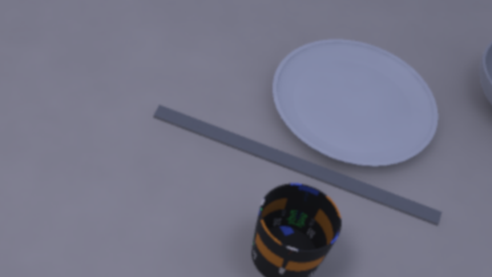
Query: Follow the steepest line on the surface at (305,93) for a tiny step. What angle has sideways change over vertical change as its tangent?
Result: around 90°
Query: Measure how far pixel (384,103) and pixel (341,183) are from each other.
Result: around 10.9 centimetres
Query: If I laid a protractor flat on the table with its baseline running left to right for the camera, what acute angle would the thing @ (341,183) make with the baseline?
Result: around 19°
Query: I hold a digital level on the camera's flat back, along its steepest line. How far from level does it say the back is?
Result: around 42°
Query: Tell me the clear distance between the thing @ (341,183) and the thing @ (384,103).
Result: around 0.9 centimetres
